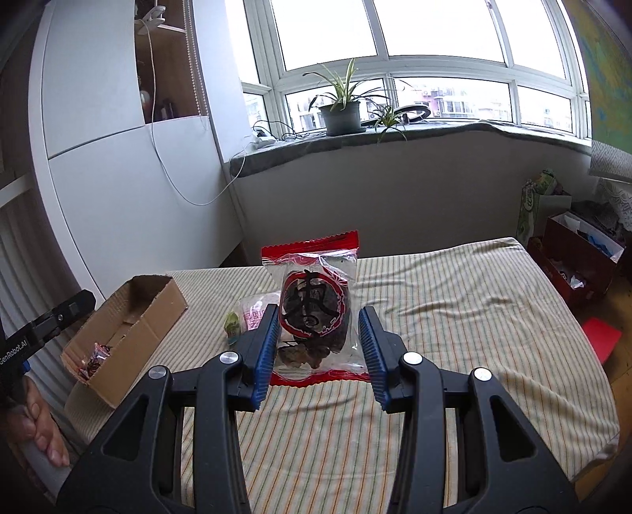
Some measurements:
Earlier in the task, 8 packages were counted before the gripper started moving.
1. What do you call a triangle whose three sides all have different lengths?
A scalene triangle
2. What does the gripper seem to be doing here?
It seems to be picking up a clear and red snack package.
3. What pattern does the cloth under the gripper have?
Stripes
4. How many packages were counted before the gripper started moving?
8 packages
5. What distance separates the spot at x=232, y=322 from the camera? In cm, please.
30.4 cm
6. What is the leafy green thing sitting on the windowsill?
A potted plant
